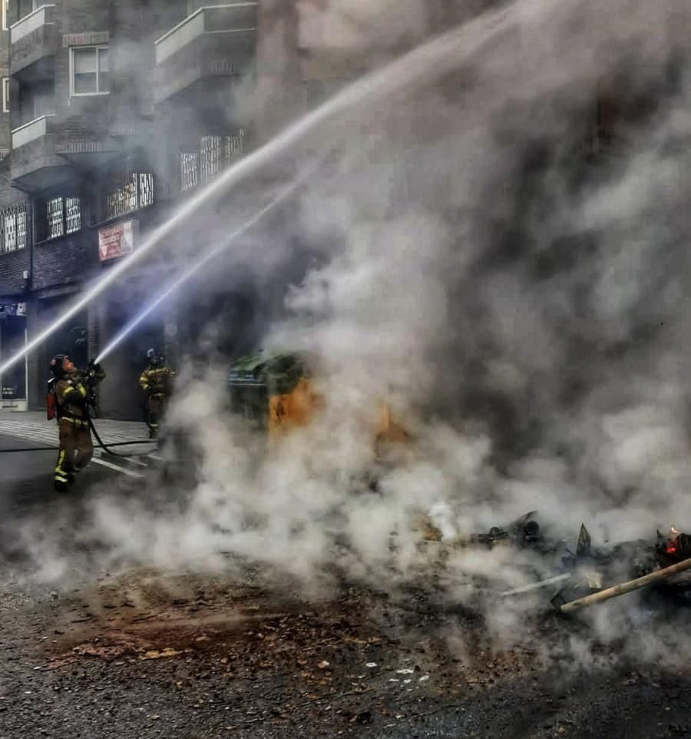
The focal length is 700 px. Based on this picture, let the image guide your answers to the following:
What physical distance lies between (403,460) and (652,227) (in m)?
2.34

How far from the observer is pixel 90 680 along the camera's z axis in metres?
2.58

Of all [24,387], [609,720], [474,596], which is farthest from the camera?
[24,387]

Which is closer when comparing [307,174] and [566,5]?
[566,5]

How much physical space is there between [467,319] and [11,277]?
14813mm

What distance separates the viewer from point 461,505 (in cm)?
448

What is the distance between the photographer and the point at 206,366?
24.2 ft

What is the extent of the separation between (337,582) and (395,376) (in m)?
2.21

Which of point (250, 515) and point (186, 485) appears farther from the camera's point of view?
point (186, 485)

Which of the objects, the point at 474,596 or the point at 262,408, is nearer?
the point at 474,596

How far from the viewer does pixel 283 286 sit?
7141 millimetres

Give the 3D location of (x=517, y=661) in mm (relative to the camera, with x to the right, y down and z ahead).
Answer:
(638, 1083, 2592)

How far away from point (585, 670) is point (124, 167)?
13258 mm

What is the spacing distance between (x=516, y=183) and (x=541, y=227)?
0.43 meters

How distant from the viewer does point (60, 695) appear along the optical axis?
2.48 metres

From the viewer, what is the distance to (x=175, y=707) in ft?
7.75

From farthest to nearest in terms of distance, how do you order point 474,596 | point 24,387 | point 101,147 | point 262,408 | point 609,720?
1. point 24,387
2. point 101,147
3. point 262,408
4. point 474,596
5. point 609,720

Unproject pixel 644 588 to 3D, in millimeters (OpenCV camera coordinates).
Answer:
(1237, 907, 2885)

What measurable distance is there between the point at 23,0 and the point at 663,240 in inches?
678

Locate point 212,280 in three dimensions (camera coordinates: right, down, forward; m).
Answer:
(-1.77, -1.19, 9.28)

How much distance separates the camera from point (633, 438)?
4.45 metres

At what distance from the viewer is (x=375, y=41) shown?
5.67 metres

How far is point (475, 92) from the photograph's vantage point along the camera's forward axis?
5.47 m
